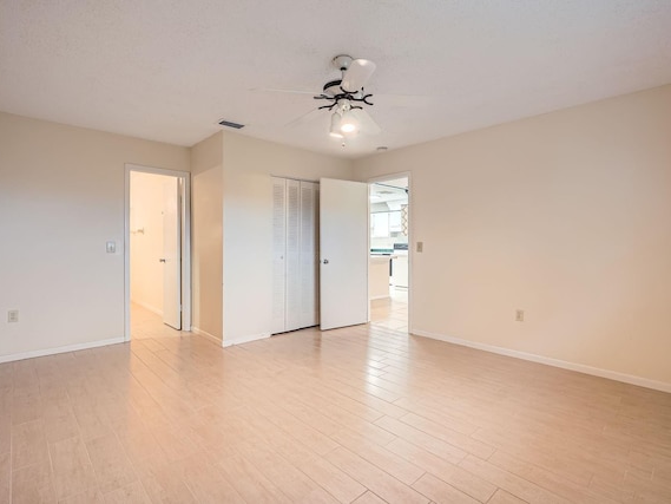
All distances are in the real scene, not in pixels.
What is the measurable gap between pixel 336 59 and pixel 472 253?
2515 millimetres

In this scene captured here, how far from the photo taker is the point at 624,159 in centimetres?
284

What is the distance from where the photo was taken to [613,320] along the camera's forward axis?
2.92 metres

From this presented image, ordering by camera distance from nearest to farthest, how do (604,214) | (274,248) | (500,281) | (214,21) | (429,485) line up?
(429,485) → (214,21) → (604,214) → (500,281) → (274,248)

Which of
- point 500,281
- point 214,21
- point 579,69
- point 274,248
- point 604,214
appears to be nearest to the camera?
point 214,21

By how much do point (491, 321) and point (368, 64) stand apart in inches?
115

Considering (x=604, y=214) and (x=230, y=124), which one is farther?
(x=230, y=124)

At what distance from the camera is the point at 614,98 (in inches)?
113

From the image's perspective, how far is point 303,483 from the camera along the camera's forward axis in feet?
5.73

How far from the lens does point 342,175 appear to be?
5211mm

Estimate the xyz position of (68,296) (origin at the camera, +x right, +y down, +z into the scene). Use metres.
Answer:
(-2.83, 0.48, 3.91)

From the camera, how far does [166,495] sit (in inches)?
66.3

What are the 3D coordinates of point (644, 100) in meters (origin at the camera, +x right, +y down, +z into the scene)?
(2.47, -1.20, 2.73)

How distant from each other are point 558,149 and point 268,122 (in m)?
2.81

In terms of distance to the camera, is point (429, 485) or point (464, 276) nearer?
point (429, 485)

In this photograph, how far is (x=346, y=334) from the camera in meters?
4.51

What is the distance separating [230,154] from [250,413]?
2.78 m

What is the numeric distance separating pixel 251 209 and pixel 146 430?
255 cm

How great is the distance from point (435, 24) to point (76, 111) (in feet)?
11.0

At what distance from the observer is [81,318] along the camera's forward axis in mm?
3995

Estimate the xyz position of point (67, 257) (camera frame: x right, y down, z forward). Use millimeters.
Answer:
(-2834, 64, 3903)

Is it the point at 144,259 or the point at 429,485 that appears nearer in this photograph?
the point at 429,485

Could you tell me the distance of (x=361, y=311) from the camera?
199 inches
